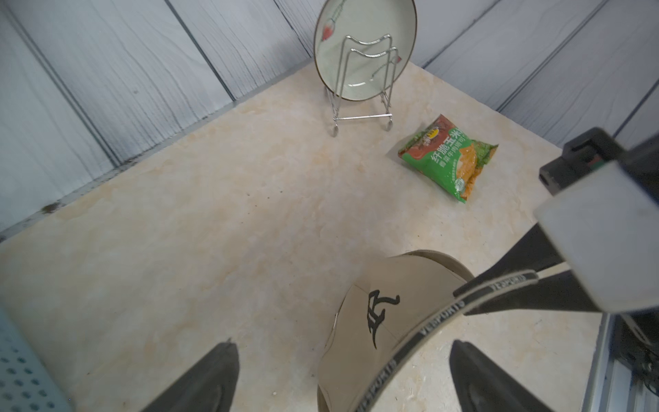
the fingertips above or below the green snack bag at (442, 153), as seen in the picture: Below.
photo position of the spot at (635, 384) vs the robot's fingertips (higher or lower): Lower.
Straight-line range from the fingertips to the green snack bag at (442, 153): 37.2 centimetres.
